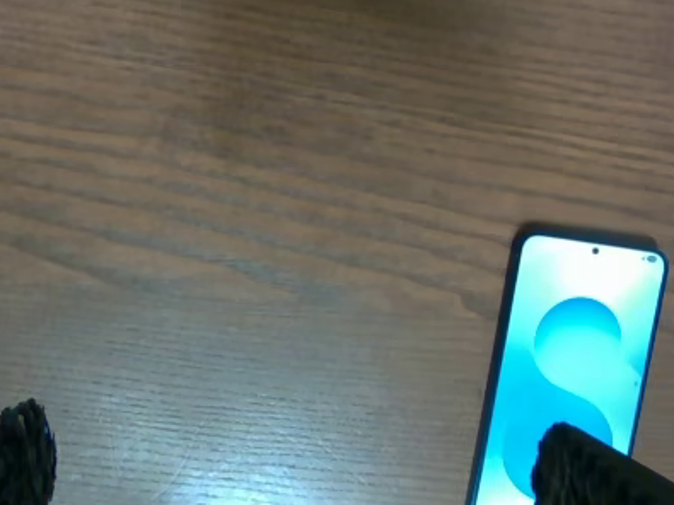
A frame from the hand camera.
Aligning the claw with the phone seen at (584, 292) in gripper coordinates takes 13.7 centimetres to the right and 5.5 centimetres down.
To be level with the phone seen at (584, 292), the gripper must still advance 15.7 centimetres.
